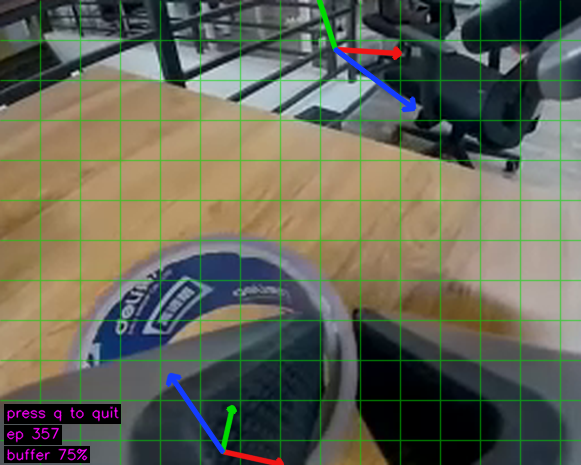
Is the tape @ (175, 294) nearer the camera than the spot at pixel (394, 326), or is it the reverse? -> The spot at pixel (394, 326).
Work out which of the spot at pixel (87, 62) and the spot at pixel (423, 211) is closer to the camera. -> The spot at pixel (423, 211).
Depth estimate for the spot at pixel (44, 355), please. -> 10.0 inches.
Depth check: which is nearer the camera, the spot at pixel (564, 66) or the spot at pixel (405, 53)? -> The spot at pixel (564, 66).
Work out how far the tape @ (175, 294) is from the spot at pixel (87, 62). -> 37.8 inches.
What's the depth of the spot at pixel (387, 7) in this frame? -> 72.8 inches.
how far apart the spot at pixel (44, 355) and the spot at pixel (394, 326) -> 11.2 inches.
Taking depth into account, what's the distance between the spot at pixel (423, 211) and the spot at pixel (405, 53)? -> 91.4 inches.
